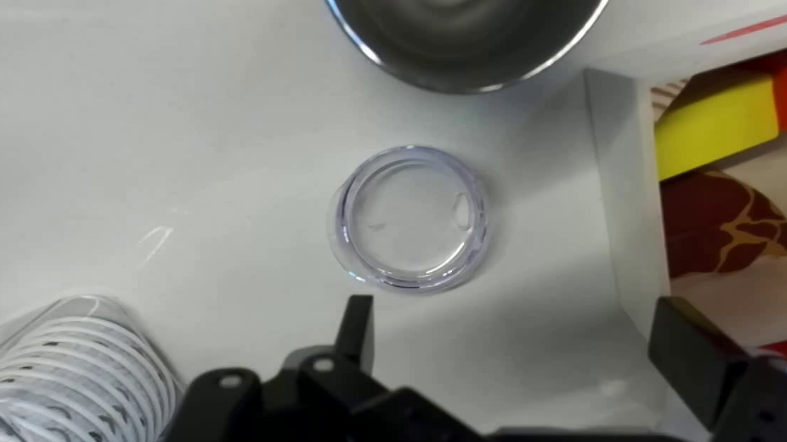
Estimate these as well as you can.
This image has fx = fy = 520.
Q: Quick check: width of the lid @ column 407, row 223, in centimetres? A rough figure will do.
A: I'd say 8 cm.
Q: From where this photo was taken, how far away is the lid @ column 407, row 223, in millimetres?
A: 270 mm, roughly.
